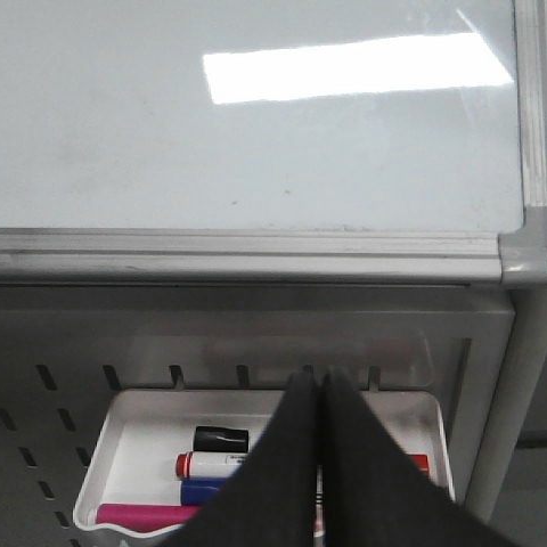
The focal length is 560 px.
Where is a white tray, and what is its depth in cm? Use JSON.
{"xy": [133, 415], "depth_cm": 34.6}
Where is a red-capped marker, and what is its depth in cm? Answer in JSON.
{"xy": [211, 463], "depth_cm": 32.5}
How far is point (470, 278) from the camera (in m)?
0.221
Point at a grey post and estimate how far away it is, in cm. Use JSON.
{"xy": [545, 342], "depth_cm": 29.5}
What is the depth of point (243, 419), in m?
0.350
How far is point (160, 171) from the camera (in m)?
0.234
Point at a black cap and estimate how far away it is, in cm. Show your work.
Location: (220, 438)
Edges: (194, 438), (249, 441)
Size in pixels = sqrt((249 - 194)^2 + (441 - 438)^2) = 55 px
True size ≈ 3.3 cm
Distance from the camera = focal length * true size / size in pixels = 560 * 3.3 / 55 = 33.6 cm
